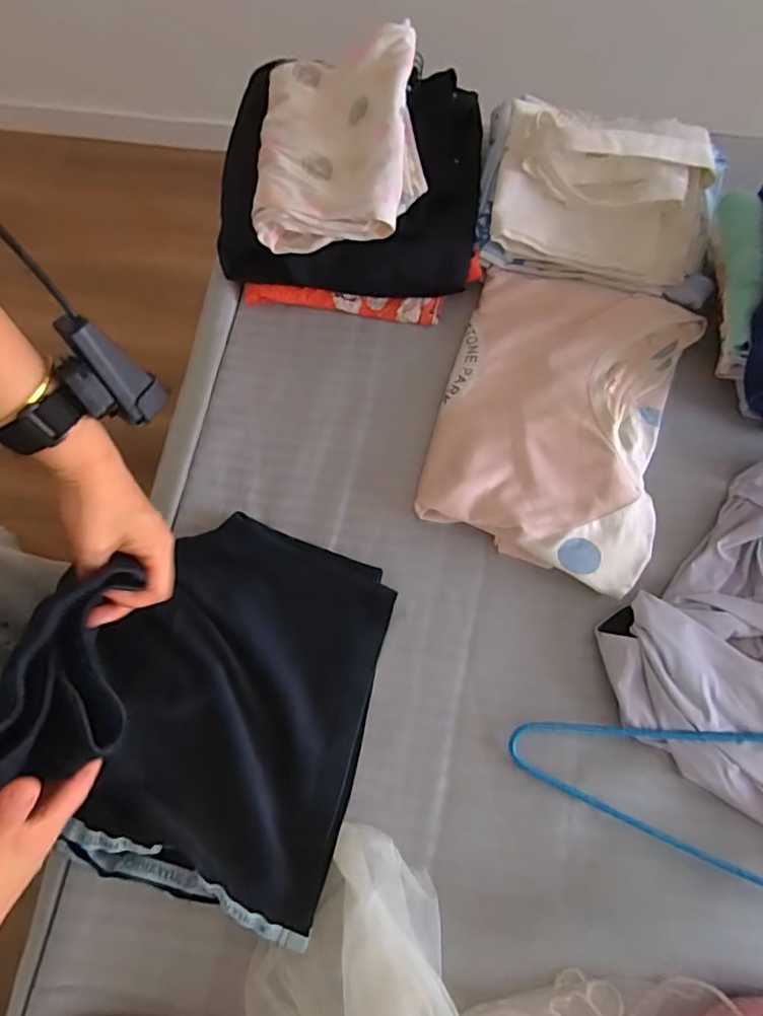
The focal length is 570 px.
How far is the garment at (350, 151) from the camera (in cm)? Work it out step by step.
Edges: (383, 27), (381, 239)
True size: about 21.7 cm
Size in the image = sqrt((383 - 381)^2 + (239 - 27)^2) = 212 px
Depth = focal length * true size / size in the image = 570 * 21.7 / 212 = 58.3 cm
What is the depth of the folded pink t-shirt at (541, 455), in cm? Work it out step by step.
Edges: (599, 285), (524, 562)
True size: about 27.6 cm
Size in the image = sqrt((599 - 524)^2 + (562 - 285)^2) = 287 px
Depth = focal length * true size / size in the image = 570 * 27.6 / 287 = 54.8 cm
